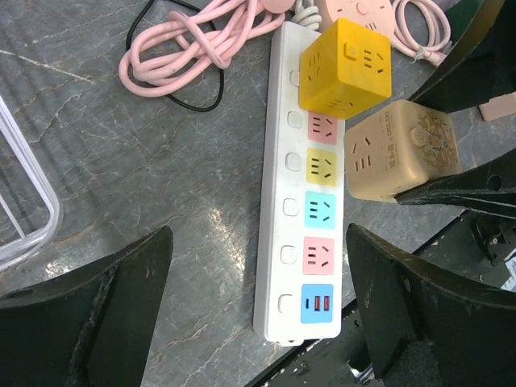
Moving the beige cube plug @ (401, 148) the least distance sideways to touch a side border, which border, right or left, would it touch?
right

Would swinging the camera left bring the beige cube plug closer to the middle of the image?
no

A puck slides from the yellow cube socket adapter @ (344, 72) horizontally toward the left border of the image. Will it go over the image's central vertical line?
yes

